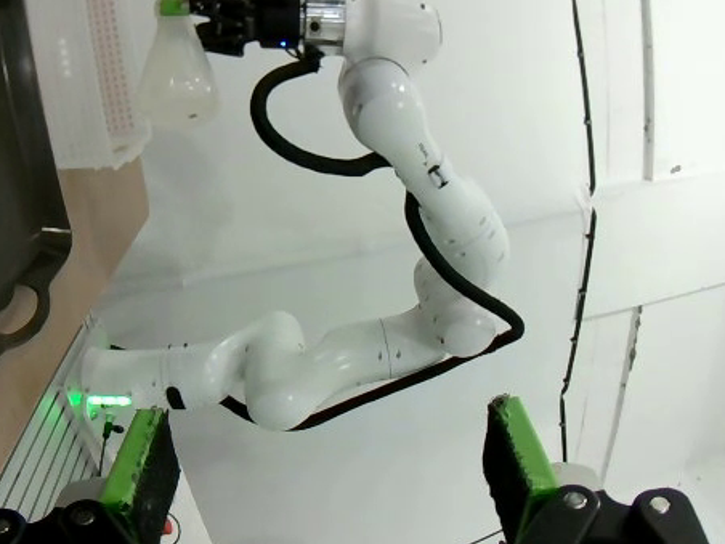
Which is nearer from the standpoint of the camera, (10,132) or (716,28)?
(10,132)

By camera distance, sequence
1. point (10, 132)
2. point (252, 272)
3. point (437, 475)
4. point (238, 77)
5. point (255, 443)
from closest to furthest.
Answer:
point (10, 132)
point (238, 77)
point (252, 272)
point (255, 443)
point (437, 475)

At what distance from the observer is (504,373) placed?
7.236ft

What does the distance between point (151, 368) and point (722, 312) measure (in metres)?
2.367

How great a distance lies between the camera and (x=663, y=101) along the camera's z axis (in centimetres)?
178.1

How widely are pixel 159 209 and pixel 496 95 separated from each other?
3.733ft

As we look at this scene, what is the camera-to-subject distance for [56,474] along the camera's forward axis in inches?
31.60

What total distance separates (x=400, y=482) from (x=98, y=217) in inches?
78.30

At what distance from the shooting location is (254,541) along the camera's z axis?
245.8 centimetres

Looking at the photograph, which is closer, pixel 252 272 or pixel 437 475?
pixel 252 272

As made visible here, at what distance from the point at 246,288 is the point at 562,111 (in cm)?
122.5

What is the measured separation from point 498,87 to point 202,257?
1.117 m

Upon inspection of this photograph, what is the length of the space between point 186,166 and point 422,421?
1.312m

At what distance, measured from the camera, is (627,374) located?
2335 mm

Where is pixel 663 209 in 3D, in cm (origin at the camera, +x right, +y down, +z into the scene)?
(112.9, -21.6, 197.2)

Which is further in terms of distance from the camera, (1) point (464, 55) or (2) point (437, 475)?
(2) point (437, 475)

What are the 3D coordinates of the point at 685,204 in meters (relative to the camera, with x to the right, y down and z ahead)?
(1.239, -0.237, 1.979)

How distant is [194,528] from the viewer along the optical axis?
54.76 inches

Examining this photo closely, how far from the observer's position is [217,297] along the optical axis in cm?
201.3

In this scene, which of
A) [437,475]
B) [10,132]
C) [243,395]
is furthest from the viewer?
[437,475]

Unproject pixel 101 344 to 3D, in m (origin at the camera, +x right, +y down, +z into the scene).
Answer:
(-0.514, 0.149, 1.070)

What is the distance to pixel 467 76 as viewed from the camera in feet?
5.497

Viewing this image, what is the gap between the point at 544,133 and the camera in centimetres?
178.6
